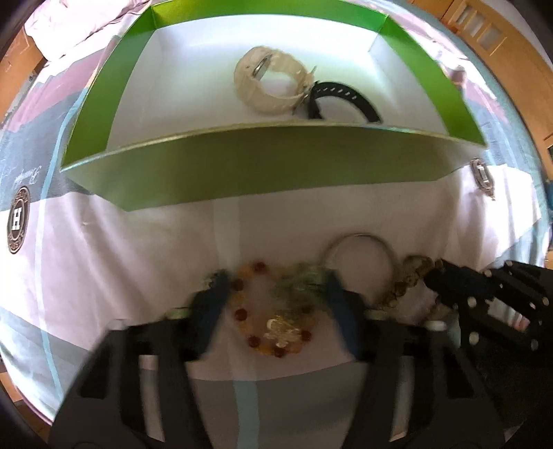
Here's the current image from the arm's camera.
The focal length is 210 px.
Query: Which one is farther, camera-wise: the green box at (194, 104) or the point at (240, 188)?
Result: green box at (194, 104)
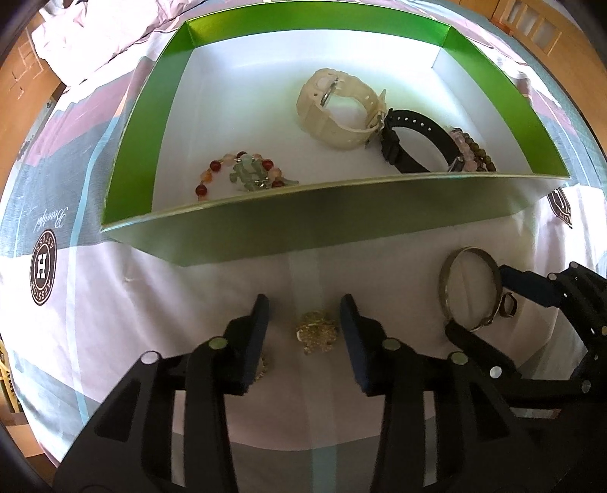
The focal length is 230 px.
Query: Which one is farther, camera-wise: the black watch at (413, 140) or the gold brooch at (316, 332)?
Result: black watch
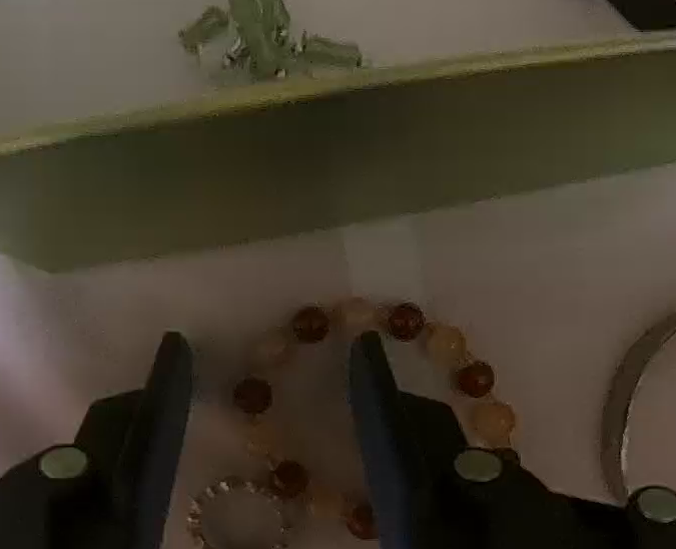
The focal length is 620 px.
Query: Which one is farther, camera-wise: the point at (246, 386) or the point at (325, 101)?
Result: point at (246, 386)
